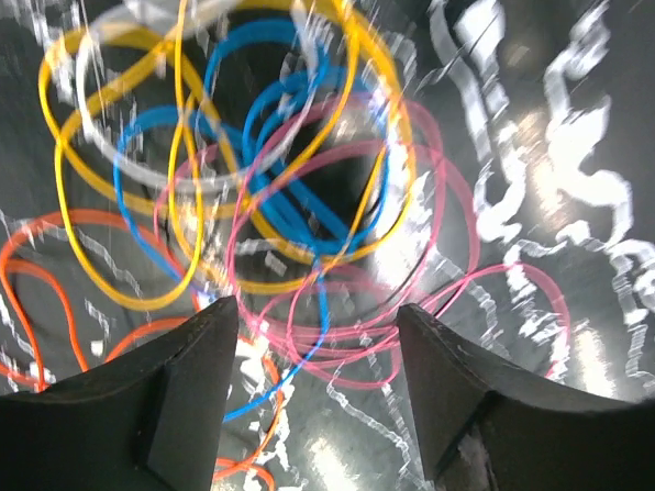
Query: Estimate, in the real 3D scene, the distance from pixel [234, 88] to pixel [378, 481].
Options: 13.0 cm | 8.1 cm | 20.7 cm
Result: 20.7 cm
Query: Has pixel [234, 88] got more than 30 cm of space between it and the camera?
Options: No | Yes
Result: No
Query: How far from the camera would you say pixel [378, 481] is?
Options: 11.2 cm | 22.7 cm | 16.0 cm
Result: 22.7 cm
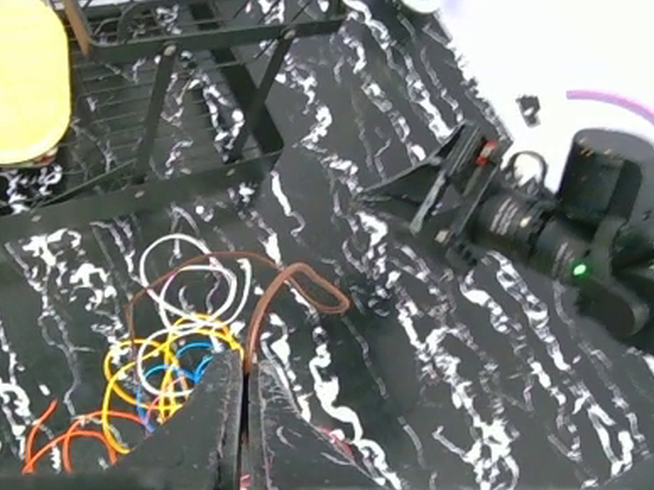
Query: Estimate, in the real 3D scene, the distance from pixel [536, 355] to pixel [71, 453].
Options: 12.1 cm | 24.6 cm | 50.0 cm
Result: 50.0 cm
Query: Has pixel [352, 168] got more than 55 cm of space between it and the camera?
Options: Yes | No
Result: Yes
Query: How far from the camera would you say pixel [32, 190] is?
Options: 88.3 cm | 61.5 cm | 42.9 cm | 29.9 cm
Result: 61.5 cm
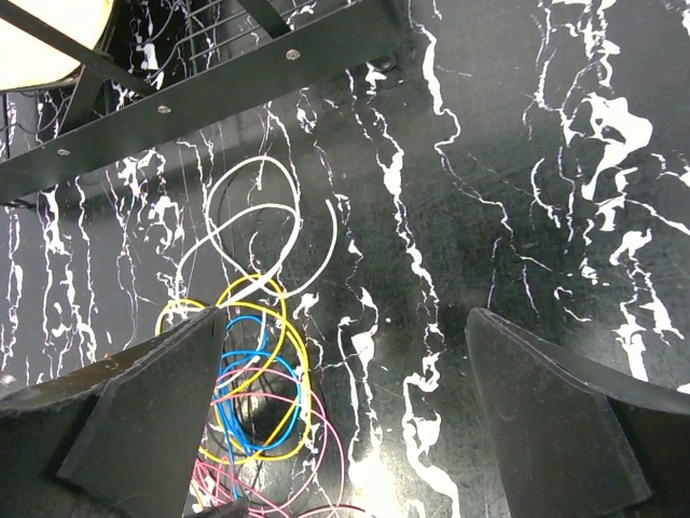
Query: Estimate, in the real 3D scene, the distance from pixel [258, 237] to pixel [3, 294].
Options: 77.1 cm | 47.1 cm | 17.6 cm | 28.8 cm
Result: 28.8 cm
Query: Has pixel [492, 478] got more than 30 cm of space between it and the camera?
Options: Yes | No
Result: No
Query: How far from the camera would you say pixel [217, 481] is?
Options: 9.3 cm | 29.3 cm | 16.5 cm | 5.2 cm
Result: 29.3 cm
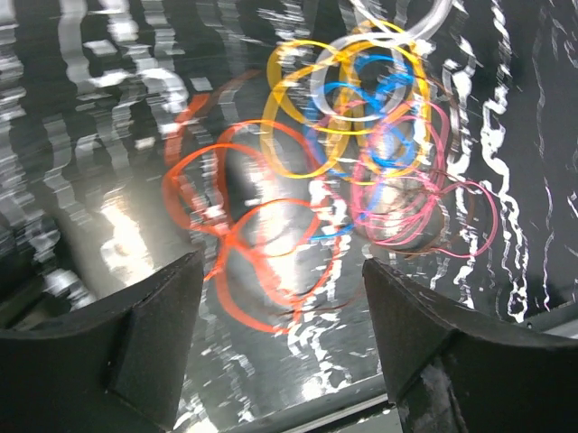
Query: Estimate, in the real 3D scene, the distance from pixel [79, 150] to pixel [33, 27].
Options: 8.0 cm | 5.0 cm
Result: 8.0 cm
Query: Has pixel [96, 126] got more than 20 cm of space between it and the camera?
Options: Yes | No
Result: Yes
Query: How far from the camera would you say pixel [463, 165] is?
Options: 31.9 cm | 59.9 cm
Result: 31.9 cm
